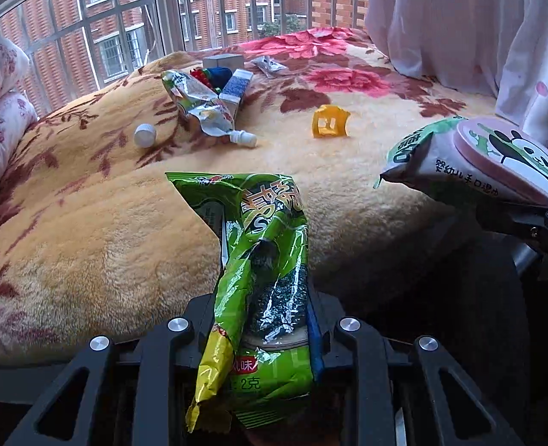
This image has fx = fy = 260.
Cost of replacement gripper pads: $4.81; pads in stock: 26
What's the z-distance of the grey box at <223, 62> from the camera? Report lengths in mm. Roughly 399 millimetres
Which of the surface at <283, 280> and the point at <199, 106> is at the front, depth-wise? The surface at <283, 280>
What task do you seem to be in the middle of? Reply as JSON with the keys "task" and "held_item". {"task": "clearing wrappers and other small items off the bed", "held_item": "crumpled green wrapper"}
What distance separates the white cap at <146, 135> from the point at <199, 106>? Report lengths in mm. Roughly 92 millimetres
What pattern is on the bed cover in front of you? Red and maroon flowers on tan
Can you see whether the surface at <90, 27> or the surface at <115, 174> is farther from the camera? The surface at <90, 27>
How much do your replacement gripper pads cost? The replacement gripper pads cost $4.81.
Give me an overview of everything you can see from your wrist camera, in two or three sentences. A dark gripper is holding a crumpled green wrapper beside a bed with a tan floral cover. Small items, including wrappers, a small yellow-orange object and a white cylindrical object, are scattered on the bed, and another wrapper is off to the right. Behind the bed are a barred window with brick buildings outside and a pale curtain.
